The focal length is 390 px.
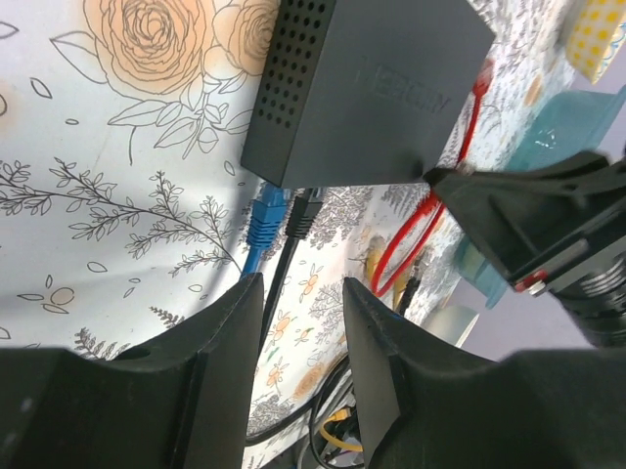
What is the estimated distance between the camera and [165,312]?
0.563 feet

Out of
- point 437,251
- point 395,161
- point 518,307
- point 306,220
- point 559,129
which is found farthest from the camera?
point 518,307

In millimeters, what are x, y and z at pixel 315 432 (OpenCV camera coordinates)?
(11, 218, 428)

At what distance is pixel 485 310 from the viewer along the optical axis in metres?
0.764

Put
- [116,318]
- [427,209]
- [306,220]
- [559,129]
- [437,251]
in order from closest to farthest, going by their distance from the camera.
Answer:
[116,318], [306,220], [427,209], [437,251], [559,129]

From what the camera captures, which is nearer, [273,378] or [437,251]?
[273,378]

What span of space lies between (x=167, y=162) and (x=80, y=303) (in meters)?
0.059

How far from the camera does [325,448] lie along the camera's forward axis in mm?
519

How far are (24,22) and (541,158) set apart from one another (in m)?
0.704

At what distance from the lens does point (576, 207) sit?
230 mm

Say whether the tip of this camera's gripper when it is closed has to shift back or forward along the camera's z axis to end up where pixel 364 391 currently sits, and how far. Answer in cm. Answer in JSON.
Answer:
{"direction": "back", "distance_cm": 5.4}

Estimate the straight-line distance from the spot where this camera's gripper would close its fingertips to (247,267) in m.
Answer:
0.038

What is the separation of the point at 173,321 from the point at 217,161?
0.079m

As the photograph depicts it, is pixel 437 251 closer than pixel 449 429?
No

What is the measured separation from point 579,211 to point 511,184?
4.4 cm

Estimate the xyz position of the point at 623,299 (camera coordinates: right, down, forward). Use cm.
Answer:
(21.0, 4.0, 25.0)

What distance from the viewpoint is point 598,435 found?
30 mm

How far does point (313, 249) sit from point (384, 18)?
0.138 metres

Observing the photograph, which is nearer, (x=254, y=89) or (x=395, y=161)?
(x=254, y=89)

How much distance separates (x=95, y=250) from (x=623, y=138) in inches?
32.48

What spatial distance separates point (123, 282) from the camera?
146 mm

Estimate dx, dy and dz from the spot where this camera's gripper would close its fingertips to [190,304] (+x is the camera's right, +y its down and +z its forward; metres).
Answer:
(-0.053, 0.013, 0.032)

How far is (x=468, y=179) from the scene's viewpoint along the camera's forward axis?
0.768ft

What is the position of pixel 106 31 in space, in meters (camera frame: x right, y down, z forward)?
(-0.053, -0.055, 0.101)

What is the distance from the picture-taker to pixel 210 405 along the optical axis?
0.233 feet

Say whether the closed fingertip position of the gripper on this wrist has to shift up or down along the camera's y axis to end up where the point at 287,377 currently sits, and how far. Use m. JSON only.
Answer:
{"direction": "down", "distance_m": 0.098}

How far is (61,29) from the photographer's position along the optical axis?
0.309 ft
